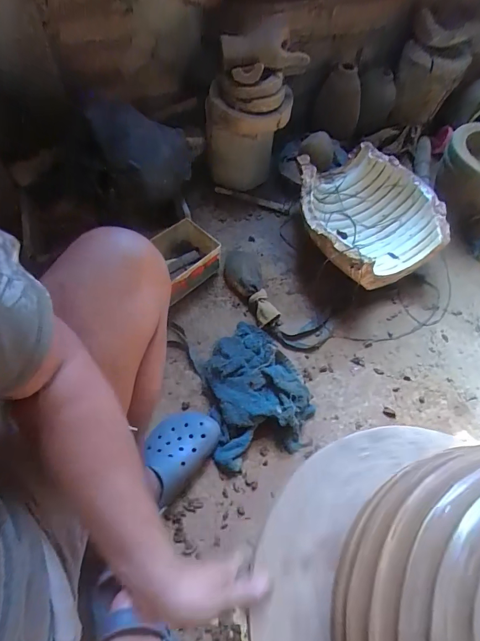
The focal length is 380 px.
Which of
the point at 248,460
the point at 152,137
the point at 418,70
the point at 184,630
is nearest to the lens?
the point at 184,630

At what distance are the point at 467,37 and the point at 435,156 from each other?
1.102 feet

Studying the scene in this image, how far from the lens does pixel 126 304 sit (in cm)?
43.2

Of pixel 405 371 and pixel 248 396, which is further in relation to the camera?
pixel 405 371

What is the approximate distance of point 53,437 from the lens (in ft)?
1.141

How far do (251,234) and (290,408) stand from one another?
0.493 m

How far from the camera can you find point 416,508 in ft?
0.924

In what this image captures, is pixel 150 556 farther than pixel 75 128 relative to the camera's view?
No

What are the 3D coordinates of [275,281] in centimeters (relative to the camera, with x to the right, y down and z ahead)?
(8.7, -9.5, 92.3)

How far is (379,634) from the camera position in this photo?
10.04 inches

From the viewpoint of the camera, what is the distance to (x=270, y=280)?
3.017ft

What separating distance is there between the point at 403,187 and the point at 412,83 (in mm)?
413

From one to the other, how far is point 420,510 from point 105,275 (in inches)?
14.64

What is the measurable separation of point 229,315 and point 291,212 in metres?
0.357

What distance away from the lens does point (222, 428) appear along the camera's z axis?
72.6cm

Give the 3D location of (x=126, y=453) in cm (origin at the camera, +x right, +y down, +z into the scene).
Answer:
(-11.0, 12.9, 36.8)

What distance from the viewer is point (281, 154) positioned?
1.087 meters

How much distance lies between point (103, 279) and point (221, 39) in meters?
0.571

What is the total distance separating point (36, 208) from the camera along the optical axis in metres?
0.892

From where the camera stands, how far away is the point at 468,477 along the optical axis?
0.910ft

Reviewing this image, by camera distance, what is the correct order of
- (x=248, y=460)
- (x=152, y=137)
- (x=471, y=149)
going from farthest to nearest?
1. (x=471, y=149)
2. (x=152, y=137)
3. (x=248, y=460)

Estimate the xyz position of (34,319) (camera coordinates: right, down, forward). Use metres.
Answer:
(-0.162, -0.001, 0.300)

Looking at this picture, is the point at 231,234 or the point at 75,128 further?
the point at 231,234
